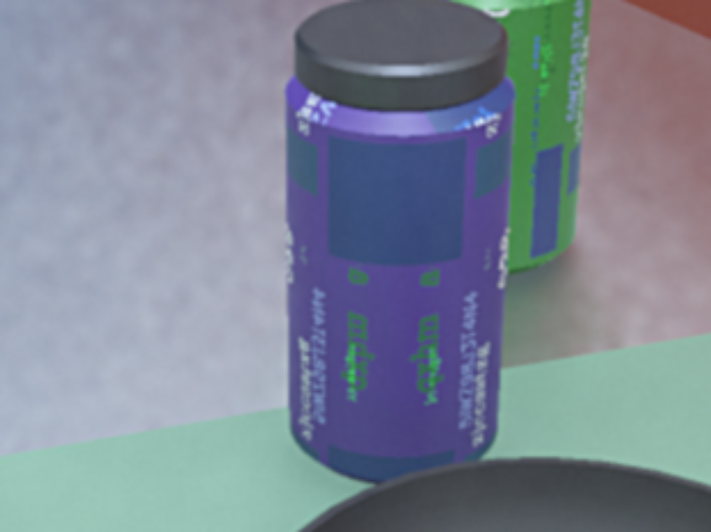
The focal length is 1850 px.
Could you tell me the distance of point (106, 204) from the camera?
81.3 centimetres

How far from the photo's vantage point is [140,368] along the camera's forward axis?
0.688 meters

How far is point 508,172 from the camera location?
589mm

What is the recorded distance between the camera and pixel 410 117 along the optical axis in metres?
0.557
